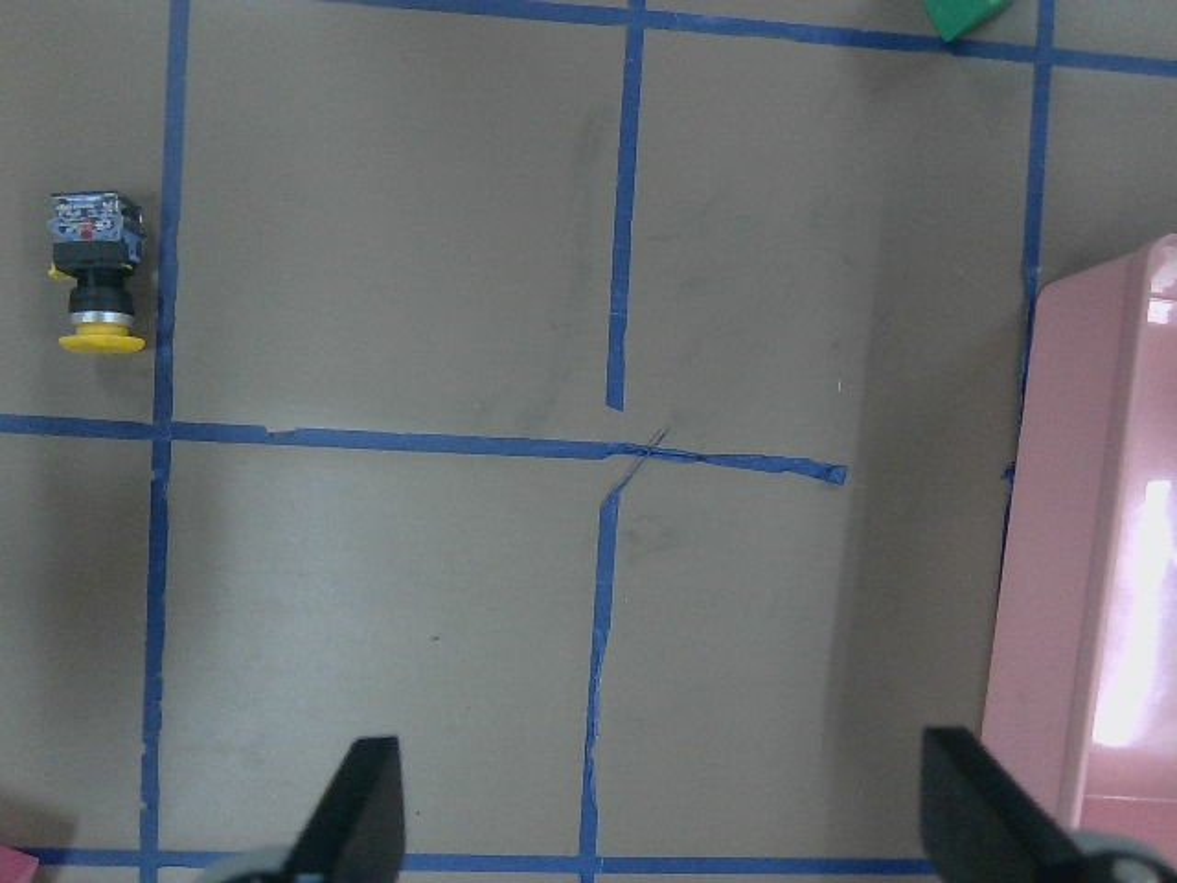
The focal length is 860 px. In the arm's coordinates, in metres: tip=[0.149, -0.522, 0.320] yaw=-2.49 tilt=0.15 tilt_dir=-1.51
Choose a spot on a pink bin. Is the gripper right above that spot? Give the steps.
Pink bin: pixel (1080, 707)
Where the gripper would land: (570, 551)
Offset right in the picture ~ 0.241 m
Offset up in the picture ~ -0.073 m
Picture right, in the arm's axes = (cos(yaw), sin(yaw)) = (cos(-2.49), sin(-2.49)) = (-0.795, -0.606)
Picture up, in the arm's axes = (-sin(yaw), cos(yaw)) = (0.606, -0.795)
Move = offset right * picture right + offset up * picture up = 0.241 * (-0.795, -0.606) + (-0.073) * (0.606, -0.795) = (-0.236, -0.088) m
New position = tip + move = (0.149, -0.522) + (-0.236, -0.088) = (-0.087, -0.610) m
Distance to move = sqrt((-0.236)**2 + (-0.088)**2) = 0.252 m
Lined up (within 0.02 m)? 0.252 >= 0.02, so no
